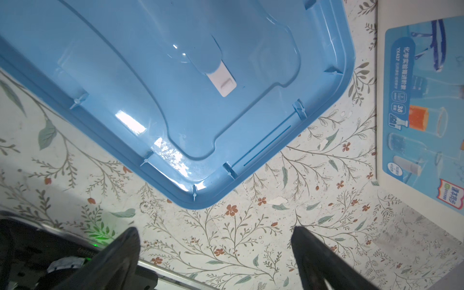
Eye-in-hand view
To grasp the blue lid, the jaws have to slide left.
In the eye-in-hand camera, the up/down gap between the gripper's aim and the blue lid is 0.064m up.
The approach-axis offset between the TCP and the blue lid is 0.103m.
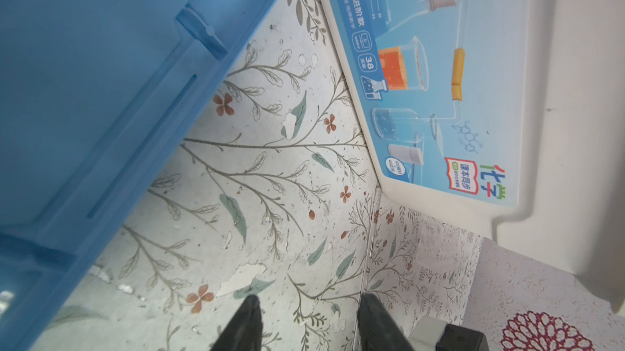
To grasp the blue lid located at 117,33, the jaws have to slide left.
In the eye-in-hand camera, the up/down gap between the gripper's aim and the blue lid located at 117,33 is 0.088m up.
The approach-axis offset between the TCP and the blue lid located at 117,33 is 0.049m.
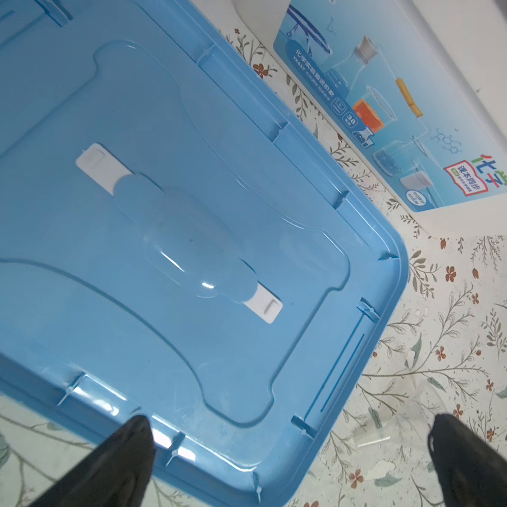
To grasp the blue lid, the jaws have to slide left.
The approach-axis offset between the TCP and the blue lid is 0.120m.
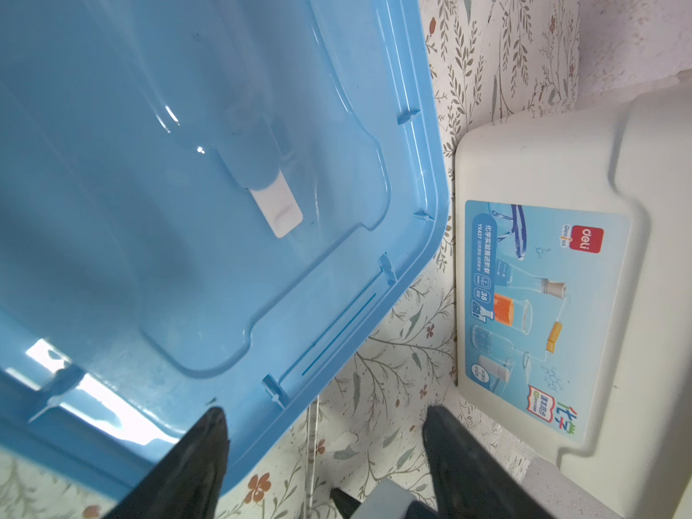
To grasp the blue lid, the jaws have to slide left.
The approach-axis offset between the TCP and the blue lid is 0.059m.
